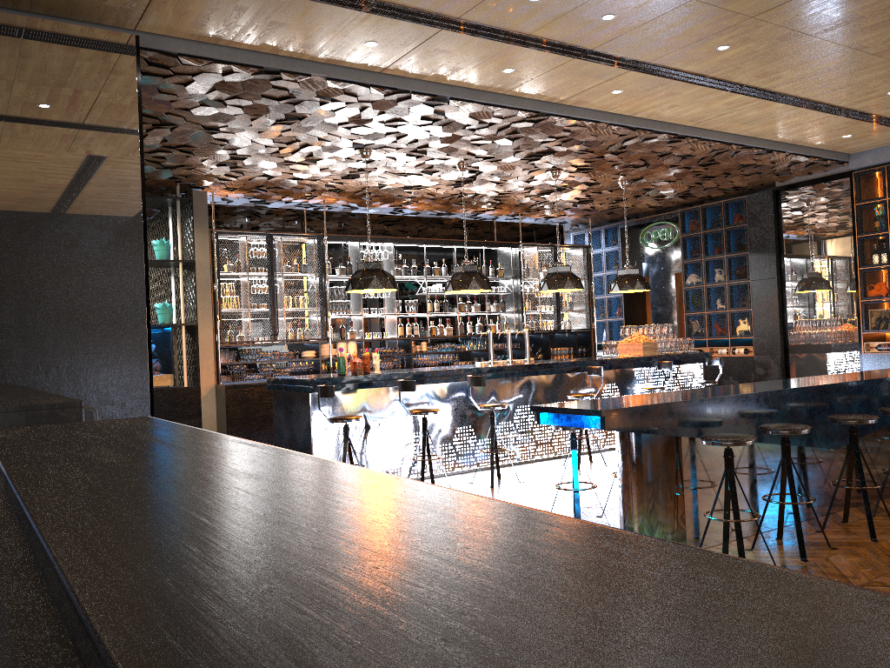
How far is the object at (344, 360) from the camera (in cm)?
826.4
